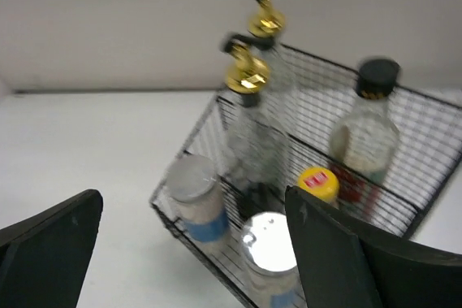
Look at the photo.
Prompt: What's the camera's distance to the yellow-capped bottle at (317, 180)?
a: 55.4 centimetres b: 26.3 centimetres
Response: b

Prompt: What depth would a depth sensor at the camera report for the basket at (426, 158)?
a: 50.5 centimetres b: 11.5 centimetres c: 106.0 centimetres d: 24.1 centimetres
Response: a

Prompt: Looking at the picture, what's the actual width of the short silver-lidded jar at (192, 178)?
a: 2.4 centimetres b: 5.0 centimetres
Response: b

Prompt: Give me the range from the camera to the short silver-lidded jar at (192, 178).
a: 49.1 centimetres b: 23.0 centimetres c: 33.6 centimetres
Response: c

